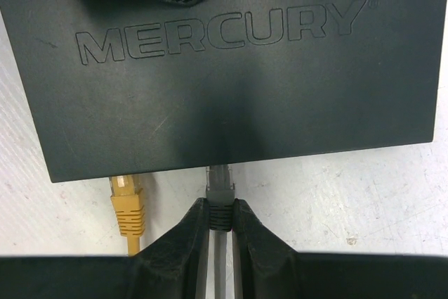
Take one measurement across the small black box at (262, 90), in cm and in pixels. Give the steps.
Real span ≈ 15.4 cm
Endpoints: (25, 90), (437, 90)
Span in pixels = 437 − 25 = 412 px
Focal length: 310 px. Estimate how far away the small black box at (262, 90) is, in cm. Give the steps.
Depth = focal length × real span ÷ span in pixels = 310 × 15.4 ÷ 412 = 11.6 cm
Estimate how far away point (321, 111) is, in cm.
11.8
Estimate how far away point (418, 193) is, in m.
0.156
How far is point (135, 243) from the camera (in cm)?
14.5
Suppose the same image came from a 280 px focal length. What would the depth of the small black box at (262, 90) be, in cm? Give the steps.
Depth = focal length × real span ÷ span in pixels = 280 × 15.4 ÷ 412 = 10.5 cm
